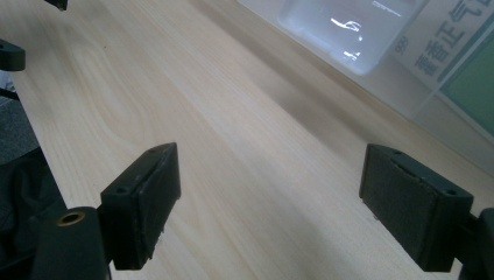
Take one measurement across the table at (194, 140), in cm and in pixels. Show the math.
Physical size ≈ 28.8 cm
Edge pixels: (40, 140), (436, 140)
Apparent size = 436 - 40 = 396 px
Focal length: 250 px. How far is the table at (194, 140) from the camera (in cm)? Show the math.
Depth = focal length × physical size / apparent size = 250 × 28.8 / 396 = 18.2 cm
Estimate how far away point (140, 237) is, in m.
0.068
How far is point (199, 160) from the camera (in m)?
0.176
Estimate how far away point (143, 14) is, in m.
0.256
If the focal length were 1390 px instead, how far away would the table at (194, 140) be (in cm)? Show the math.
Depth = focal length × physical size / apparent size = 1390 × 28.8 / 396 = 101.1 cm
